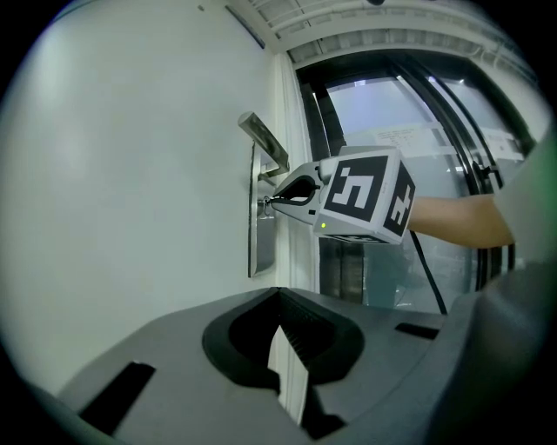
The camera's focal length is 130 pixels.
Where along the depth axis is point [194, 174], counting from the camera? Measure in cm. -> Approximately 13.5 cm
From where this photo was taken, how far away is point [385, 124]? Measure in cm. -> Approximately 50.6 cm
How much distance lies between point [377, 122] and point [341, 285], point to point? Measure in cm. -> Approximately 90.1 cm
If I'm looking through this camera, how far away is point [209, 287]? Measure in cm. -> Approximately 13.9 cm
Any idea how far point [393, 229] is from point [398, 190]? Measure in cm. -> Approximately 3.0 cm
